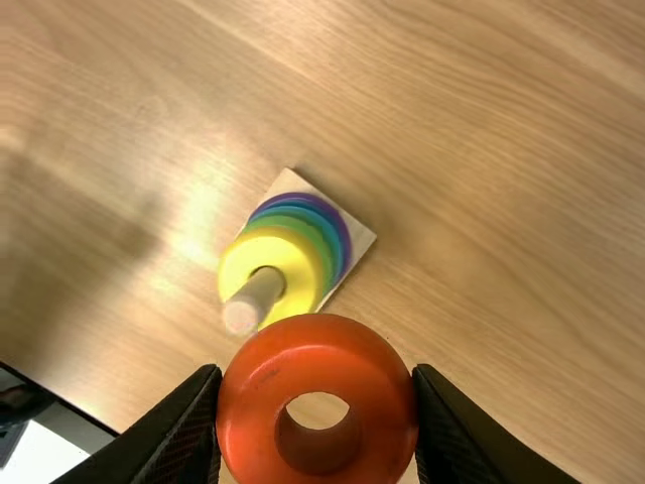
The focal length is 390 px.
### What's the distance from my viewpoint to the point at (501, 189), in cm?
29.3 centimetres or so.

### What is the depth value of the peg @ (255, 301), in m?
Somewhere near 0.128 metres.

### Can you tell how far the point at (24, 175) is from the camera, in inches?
12.5 inches or so.

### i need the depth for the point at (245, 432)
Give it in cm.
About 7.7 centimetres.

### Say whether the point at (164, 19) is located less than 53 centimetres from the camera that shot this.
Yes

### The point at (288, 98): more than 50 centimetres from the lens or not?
No

